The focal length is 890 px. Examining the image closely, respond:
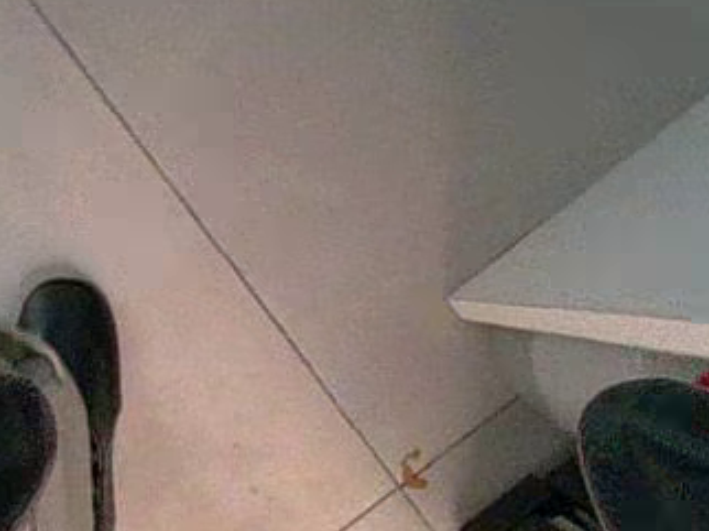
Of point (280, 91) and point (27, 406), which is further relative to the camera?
point (280, 91)

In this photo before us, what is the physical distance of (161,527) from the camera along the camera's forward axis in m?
0.630

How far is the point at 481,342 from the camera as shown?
0.672m

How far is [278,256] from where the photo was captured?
25.21 inches

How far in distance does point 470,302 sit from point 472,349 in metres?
0.074

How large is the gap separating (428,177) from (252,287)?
15.0cm

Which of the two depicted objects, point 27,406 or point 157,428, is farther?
point 157,428

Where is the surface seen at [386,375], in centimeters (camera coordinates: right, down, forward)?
(2.2, 8.2, 65.9)

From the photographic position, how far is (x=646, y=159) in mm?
611

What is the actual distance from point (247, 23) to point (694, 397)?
0.581 m

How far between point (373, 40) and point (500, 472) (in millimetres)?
330

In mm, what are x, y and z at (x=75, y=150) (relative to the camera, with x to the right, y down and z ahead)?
(-197, -81, 612)

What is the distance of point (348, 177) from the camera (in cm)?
64.9

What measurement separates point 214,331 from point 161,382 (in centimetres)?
5.3

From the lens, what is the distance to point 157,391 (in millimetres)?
627

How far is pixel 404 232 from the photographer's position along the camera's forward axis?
658mm

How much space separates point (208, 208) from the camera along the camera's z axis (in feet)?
2.066

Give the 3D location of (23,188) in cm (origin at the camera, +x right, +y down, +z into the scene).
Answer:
(-23.4, -5.5, 60.6)

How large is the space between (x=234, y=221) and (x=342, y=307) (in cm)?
10.0

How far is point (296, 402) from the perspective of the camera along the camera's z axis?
0.646m
